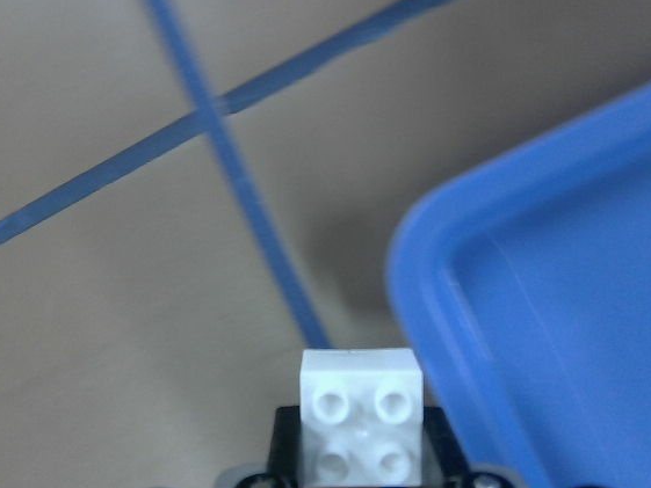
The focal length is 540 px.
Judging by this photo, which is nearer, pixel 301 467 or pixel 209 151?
pixel 301 467

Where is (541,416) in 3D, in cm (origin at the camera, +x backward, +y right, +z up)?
(-22.0, 8.8, -7.0)

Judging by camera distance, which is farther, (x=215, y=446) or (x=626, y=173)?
(x=215, y=446)

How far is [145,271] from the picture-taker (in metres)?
0.236

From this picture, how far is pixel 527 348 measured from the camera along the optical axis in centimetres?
21.8

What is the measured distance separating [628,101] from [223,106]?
0.513ft

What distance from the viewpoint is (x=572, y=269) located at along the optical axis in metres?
0.214

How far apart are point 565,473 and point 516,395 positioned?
39 mm

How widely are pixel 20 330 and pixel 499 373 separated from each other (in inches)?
8.31

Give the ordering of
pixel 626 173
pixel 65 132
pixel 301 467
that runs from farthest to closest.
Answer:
pixel 65 132, pixel 626 173, pixel 301 467

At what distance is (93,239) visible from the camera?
9.33 inches

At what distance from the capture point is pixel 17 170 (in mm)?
238

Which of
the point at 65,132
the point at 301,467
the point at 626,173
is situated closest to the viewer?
the point at 301,467

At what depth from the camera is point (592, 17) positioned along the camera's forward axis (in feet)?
0.689

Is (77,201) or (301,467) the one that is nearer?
(301,467)

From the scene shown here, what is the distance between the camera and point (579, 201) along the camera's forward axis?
0.692 ft

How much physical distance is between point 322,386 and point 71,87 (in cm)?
17.7

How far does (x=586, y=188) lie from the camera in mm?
210

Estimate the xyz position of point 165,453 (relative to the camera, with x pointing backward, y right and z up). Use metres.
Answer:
(-0.242, -0.072, -0.094)

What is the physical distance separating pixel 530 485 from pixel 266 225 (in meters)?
0.152

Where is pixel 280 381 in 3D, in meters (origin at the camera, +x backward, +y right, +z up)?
(-0.234, -0.020, -0.060)

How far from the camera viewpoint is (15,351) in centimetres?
24.5

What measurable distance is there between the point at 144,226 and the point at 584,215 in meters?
0.182
